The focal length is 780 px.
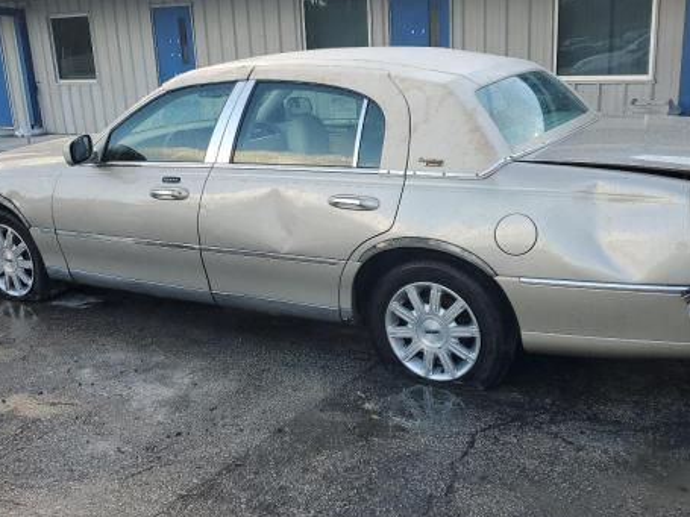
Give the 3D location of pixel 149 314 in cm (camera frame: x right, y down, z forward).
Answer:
(-131, 38, 531)

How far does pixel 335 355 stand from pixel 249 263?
0.74 m

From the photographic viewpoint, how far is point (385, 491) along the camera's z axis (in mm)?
3107

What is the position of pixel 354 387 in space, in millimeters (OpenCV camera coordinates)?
(48, 665, 4049)

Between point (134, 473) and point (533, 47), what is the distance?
8.22m

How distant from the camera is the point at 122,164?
477cm

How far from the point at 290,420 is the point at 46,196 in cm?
242

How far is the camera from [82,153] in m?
4.86

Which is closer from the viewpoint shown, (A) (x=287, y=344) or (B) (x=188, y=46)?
(A) (x=287, y=344)

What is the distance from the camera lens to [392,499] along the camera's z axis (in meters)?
3.06

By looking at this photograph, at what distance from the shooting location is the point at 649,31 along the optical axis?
9.15m

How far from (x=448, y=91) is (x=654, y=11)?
6.47 m

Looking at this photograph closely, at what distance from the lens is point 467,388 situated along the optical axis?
390 cm

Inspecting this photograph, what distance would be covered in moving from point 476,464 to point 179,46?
447 inches

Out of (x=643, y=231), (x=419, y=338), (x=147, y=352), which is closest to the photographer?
(x=643, y=231)

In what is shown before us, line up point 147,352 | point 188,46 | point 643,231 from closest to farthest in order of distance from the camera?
point 643,231 → point 147,352 → point 188,46

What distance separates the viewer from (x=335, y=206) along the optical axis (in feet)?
12.9

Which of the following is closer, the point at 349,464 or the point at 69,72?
the point at 349,464

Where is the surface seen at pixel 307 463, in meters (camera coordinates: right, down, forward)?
(-0.16, 0.87, 3.35)

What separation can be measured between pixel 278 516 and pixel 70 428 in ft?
4.35

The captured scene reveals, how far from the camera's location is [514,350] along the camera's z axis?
376cm

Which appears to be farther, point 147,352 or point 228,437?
point 147,352

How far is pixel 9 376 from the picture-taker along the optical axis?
14.5ft
